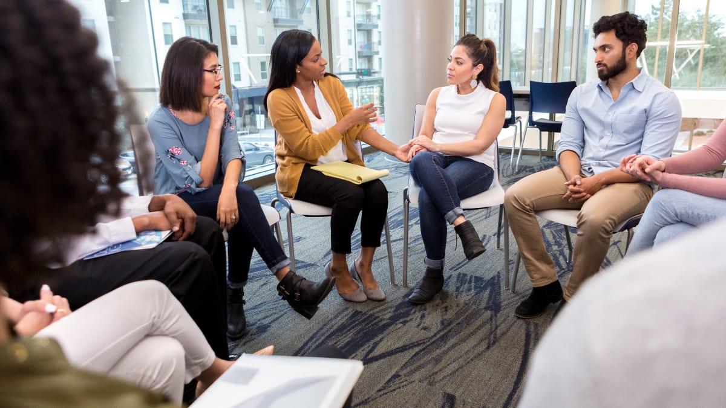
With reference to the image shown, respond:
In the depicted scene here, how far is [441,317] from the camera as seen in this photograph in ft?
7.23

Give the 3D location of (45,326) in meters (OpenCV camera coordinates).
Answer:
(-0.71, 0.27, 1.11)

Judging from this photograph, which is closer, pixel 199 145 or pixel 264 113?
pixel 199 145

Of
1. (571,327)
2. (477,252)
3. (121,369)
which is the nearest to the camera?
(571,327)

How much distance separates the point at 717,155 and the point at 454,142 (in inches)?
44.1

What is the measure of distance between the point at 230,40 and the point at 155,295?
3639 millimetres

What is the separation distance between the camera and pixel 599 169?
2.24 metres

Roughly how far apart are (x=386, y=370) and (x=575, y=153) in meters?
1.35

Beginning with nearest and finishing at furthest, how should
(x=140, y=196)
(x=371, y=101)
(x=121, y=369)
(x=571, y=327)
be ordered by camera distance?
(x=571, y=327)
(x=121, y=369)
(x=140, y=196)
(x=371, y=101)

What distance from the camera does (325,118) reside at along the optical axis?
251 centimetres

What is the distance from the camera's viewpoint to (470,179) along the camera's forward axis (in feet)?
7.82

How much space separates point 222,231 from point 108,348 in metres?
0.98

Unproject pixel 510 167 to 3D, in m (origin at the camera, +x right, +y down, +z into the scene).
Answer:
(1.57, -0.39, 5.27)

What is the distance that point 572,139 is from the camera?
2381 millimetres

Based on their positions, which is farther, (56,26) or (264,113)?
(264,113)

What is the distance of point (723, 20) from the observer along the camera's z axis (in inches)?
189

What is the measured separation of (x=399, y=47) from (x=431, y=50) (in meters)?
0.34

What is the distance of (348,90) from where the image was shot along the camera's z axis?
19.2 feet

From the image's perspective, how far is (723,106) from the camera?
4.87 m

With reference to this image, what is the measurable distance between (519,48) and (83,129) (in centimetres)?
692

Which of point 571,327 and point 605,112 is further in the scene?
point 605,112

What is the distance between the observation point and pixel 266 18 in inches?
187

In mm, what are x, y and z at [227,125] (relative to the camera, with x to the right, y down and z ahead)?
(-604, -350, 2201)
